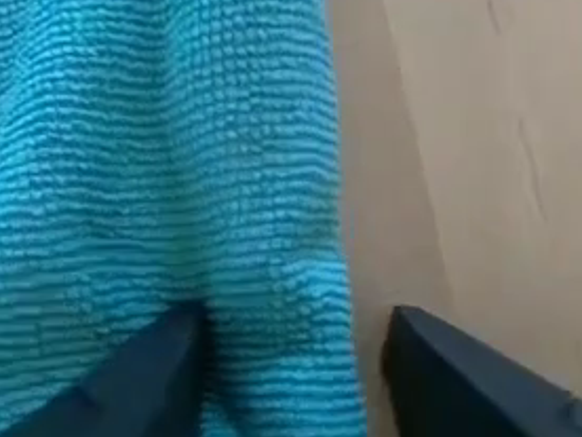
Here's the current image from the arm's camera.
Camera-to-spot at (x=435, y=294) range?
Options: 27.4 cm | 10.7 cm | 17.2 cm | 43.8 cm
10.7 cm
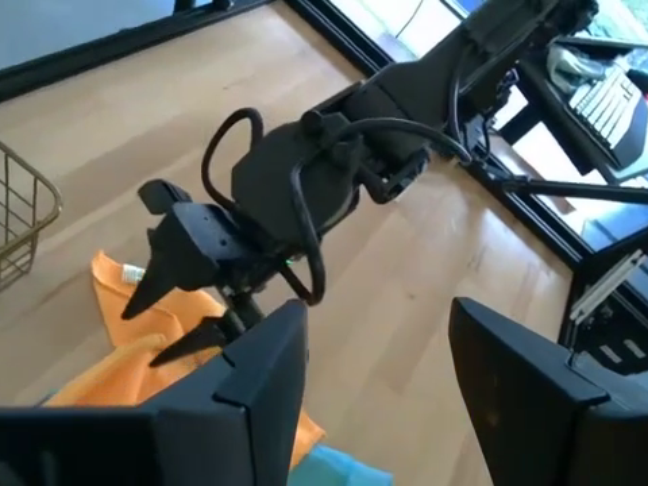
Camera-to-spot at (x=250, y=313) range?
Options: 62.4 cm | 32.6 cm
32.6 cm
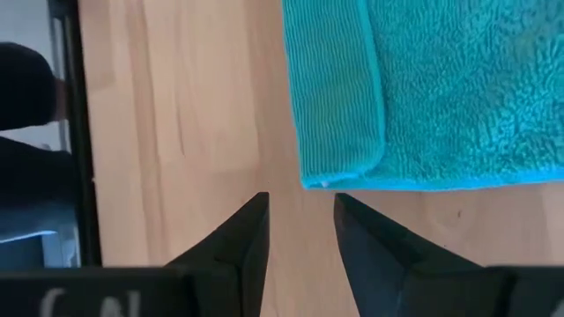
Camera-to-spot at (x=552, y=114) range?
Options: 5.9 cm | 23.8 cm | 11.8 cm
11.8 cm
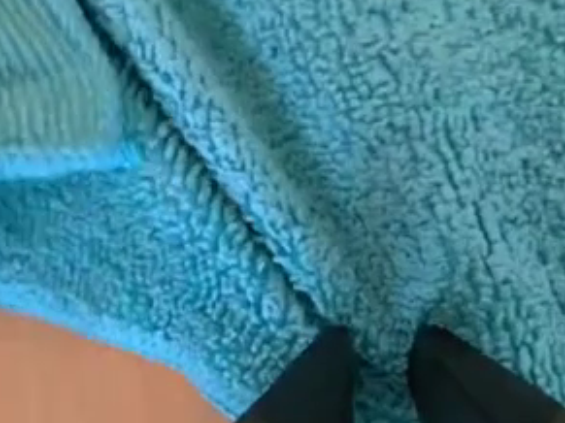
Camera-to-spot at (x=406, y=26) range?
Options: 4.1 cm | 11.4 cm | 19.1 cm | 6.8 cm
11.4 cm
